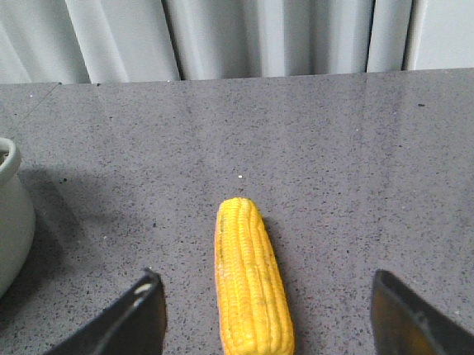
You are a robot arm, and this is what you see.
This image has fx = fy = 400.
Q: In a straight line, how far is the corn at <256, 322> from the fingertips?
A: Around 158mm.
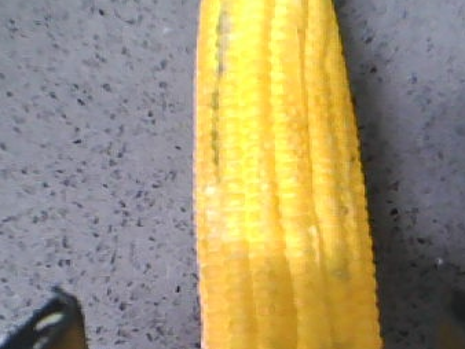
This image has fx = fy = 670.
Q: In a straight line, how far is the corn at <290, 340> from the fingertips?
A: Around 57mm.
